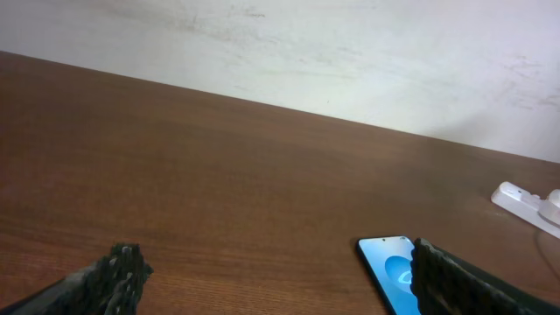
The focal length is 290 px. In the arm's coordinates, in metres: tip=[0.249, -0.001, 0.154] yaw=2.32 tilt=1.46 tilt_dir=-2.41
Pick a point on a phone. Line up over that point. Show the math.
Phone: pixel (383, 252)
Spot straight below the gripper: below the picture
Offset right in the picture ≈ 0.154 m
Offset up in the picture ≈ 0.152 m
Picture right, in the arm's axes = (cos(yaw), sin(yaw)) = (cos(2.32), sin(2.32)) = (-0.681, 0.732)
Picture up, in the arm's axes = (-sin(yaw), cos(yaw)) = (-0.732, -0.681)
Move = offset right * picture right + offset up * picture up = 0.154 * (-0.681, 0.732) + 0.152 * (-0.732, -0.681) = (-0.216, 0.009) m
New position = tip + move = (0.249, -0.001) + (-0.216, 0.009) = (0.033, 0.008) m
Length of the move = sqrt((-0.216)^2 + 0.009^2) = 0.216 m
Lined up to begin with (within 0.02 m)? 0.216 >= 0.02, so no
